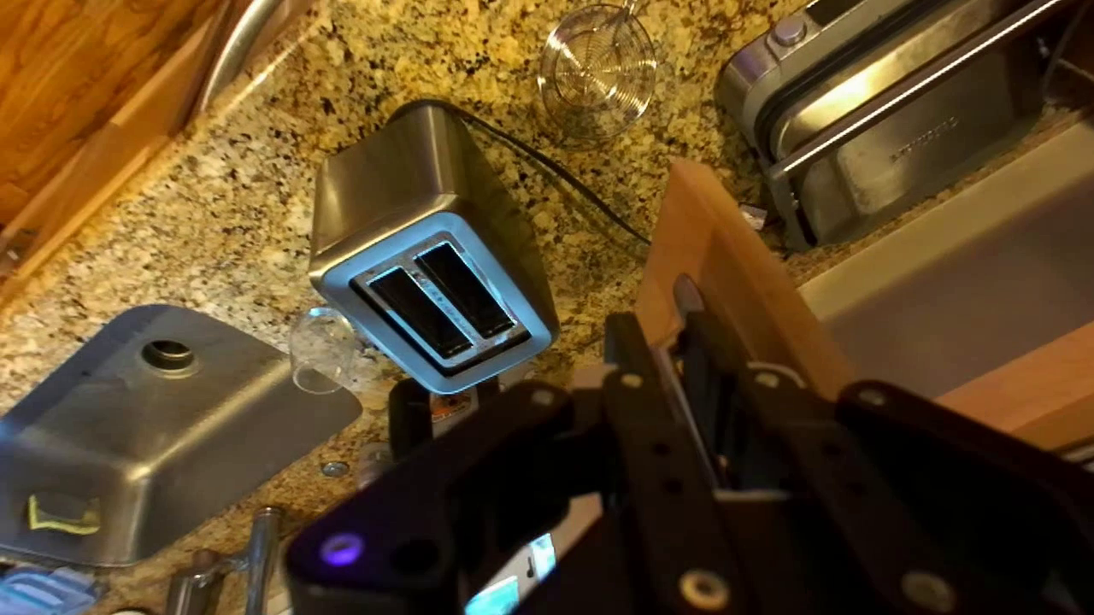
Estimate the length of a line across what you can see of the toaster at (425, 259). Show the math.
Actual span ≈ 30.7 cm
Edges: (352, 146), (498, 372)
Span in the image = √((498 − 352)² + (372 − 146)²) = 269 px
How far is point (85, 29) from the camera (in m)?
1.333
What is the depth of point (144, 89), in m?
1.431
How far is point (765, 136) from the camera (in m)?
0.714
